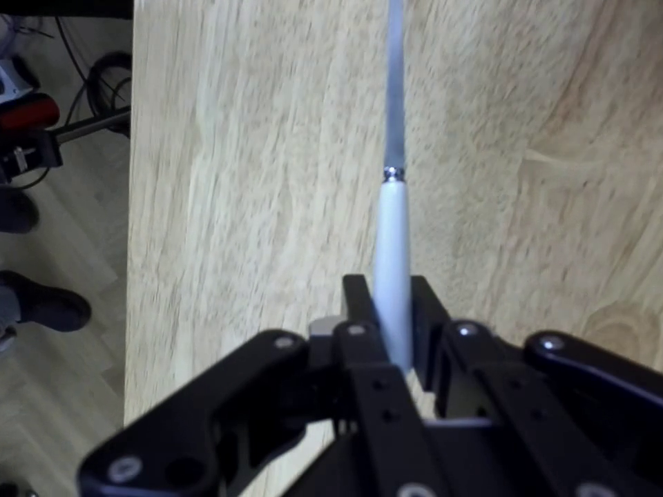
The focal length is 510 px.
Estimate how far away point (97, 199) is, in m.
1.167
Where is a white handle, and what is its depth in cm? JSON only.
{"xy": [392, 302], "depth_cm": 15.5}
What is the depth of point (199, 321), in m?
0.304
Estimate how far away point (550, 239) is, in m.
0.224
